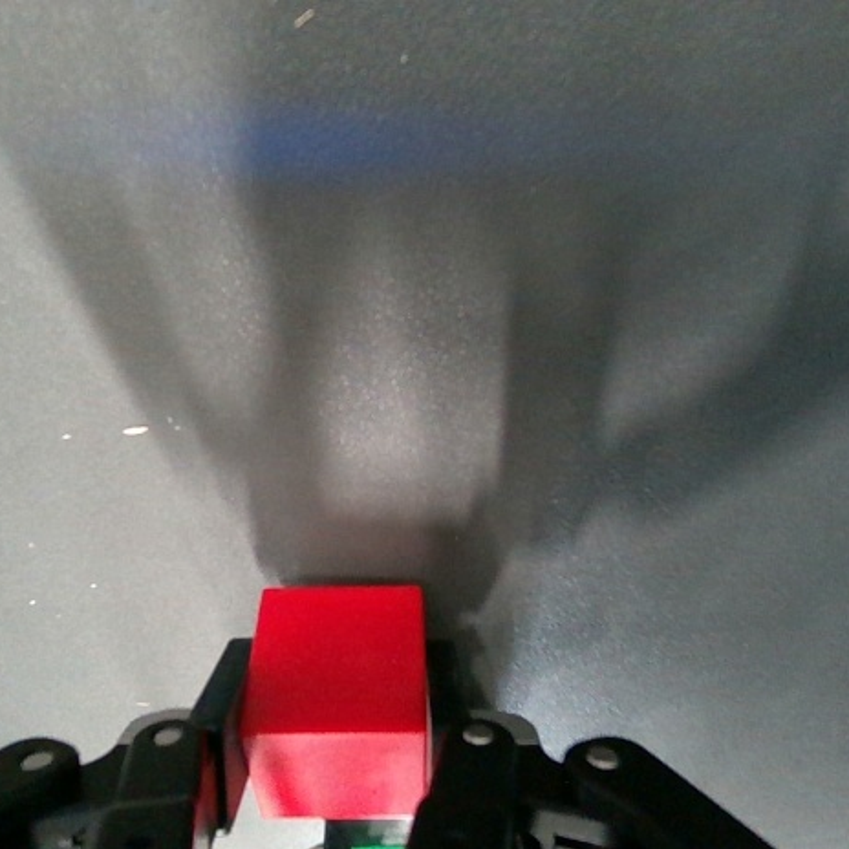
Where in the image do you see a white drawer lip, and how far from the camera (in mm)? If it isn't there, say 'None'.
None
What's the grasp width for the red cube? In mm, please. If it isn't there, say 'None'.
roughly 34 millimeters
